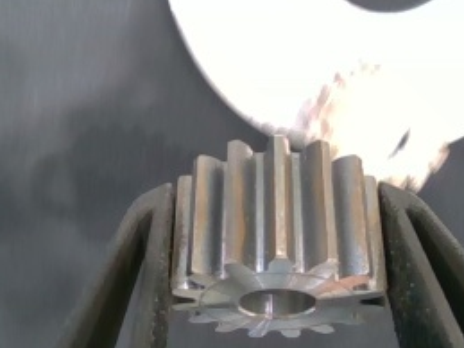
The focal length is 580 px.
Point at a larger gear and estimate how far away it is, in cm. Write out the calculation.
Pixel: (276, 253)
Edges: (174, 236), (380, 236)
Span in the image = 380 - 174 = 206 px
Real span: about 3.8 cm
Depth = focal length * real span / span in the image = 580 * 3.8 / 206 = 10.7 cm
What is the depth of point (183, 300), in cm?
11.3
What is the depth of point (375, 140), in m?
0.178
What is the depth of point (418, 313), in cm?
9.3
